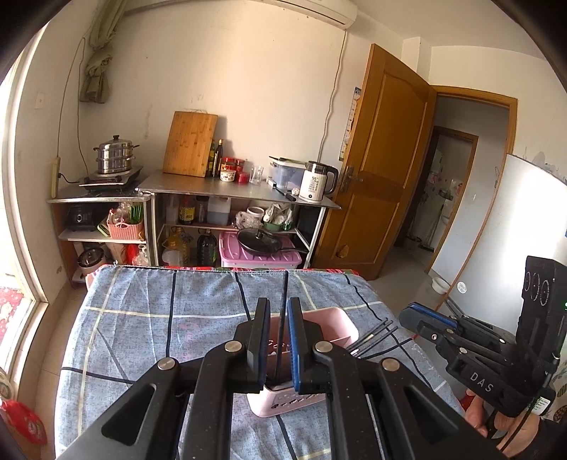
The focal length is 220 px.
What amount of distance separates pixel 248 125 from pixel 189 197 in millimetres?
641

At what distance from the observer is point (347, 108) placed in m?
1.441

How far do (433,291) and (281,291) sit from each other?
2487 millimetres

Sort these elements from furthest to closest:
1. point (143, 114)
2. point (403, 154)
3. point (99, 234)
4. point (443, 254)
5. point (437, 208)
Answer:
point (437, 208), point (443, 254), point (403, 154), point (143, 114), point (99, 234)

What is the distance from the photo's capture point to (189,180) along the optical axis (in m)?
1.208

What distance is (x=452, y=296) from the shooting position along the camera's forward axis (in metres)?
0.798

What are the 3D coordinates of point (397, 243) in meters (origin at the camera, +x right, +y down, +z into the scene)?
(1.784, -0.073, 3.022)

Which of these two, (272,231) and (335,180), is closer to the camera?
(335,180)

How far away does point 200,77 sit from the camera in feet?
3.446

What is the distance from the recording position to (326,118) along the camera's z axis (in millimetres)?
1449

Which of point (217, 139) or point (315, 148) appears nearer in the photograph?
point (217, 139)

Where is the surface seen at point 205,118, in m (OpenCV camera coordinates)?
(-0.499, -0.853, 1.186)

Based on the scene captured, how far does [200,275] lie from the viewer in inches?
20.26

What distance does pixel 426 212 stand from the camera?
10.145ft

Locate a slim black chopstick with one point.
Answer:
(282, 319)

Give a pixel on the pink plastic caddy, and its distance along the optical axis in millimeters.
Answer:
[338, 319], 316 millimeters

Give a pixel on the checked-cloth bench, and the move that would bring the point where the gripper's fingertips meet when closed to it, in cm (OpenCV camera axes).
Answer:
(141, 318), offset (-27.9, 10.7, 22.5)

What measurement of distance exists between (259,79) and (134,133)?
37.21 inches

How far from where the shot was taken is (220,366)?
6.7 centimetres

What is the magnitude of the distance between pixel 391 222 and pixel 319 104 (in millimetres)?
1149
